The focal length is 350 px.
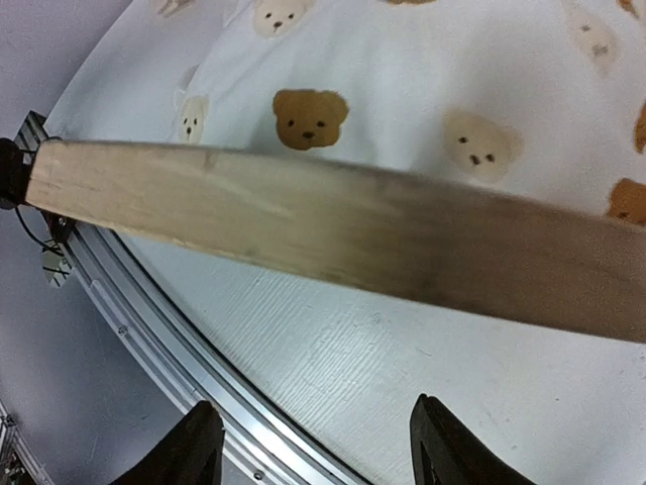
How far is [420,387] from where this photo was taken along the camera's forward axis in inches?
12.42

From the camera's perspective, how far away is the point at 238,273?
1.223ft

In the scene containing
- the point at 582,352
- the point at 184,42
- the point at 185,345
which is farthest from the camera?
the point at 184,42

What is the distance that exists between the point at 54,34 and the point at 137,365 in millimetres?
578

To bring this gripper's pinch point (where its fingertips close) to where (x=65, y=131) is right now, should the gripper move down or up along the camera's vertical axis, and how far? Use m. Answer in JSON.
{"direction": "up", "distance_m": 0.250}

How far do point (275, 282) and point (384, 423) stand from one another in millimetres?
188

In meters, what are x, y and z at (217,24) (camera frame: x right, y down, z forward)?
(-0.143, -0.316, 0.420)

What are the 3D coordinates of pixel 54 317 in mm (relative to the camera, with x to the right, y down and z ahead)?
(-415, 117, 432)

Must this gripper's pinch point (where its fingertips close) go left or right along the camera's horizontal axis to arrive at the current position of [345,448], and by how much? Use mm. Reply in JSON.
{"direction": "right", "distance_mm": 31}

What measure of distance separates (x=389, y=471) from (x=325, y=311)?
19.1cm

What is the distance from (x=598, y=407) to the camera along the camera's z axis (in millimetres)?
261

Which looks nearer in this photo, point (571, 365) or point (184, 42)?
point (571, 365)

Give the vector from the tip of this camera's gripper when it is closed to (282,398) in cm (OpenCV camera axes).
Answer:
(-3.7, 11.6, 25.4)

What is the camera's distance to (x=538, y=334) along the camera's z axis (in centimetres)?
29.1

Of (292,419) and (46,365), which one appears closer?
(292,419)

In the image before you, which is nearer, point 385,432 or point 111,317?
point 385,432

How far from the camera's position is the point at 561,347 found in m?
0.28

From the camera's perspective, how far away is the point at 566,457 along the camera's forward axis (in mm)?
263

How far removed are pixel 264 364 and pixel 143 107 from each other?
389mm

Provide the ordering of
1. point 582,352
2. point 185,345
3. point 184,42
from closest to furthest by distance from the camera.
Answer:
point 582,352 < point 185,345 < point 184,42

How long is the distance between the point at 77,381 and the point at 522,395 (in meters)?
0.59

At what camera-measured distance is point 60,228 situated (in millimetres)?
432

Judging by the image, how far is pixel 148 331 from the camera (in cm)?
38.7

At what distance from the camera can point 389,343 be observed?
1.076 ft

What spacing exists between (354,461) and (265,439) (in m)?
0.10

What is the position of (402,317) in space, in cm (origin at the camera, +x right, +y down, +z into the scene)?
(8.4, 7.2, 32.7)

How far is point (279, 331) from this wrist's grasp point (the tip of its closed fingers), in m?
0.27
